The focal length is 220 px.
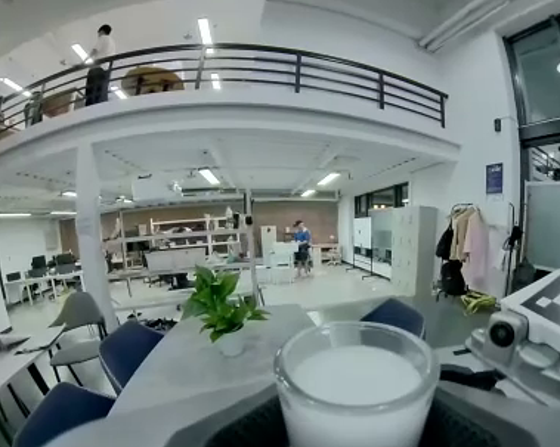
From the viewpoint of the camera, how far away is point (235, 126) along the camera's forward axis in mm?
2811

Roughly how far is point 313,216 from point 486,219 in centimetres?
458.2

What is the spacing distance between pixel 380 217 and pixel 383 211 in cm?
18.7

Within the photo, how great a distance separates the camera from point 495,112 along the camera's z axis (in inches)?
90.51

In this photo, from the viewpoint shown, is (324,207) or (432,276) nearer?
(432,276)

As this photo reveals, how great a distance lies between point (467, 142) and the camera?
287.5 cm

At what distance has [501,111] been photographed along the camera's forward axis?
2.196 meters

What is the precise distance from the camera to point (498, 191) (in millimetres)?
2275

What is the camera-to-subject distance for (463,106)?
2.933 m

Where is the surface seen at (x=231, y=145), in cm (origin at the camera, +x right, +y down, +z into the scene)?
(-84.8, -132.5, 398.1)

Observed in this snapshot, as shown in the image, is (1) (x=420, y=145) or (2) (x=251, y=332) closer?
(2) (x=251, y=332)

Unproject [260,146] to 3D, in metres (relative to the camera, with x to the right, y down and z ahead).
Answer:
(-0.363, -1.341, 4.085)

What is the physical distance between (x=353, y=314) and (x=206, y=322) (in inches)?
118.44

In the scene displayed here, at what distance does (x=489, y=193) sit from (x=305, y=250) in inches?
173.05

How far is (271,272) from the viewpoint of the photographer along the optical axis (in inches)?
233.12

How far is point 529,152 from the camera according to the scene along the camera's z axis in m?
2.039

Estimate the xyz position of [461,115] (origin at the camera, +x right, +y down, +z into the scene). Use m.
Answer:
(2.897, -2.083, 2.969)

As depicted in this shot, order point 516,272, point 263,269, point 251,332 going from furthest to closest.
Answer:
point 263,269, point 516,272, point 251,332

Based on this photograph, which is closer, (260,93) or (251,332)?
(251,332)

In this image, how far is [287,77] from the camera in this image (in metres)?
3.088

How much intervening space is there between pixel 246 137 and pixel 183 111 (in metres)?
1.134

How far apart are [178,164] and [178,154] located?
1.649 ft

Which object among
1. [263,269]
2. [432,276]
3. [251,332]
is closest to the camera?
[251,332]
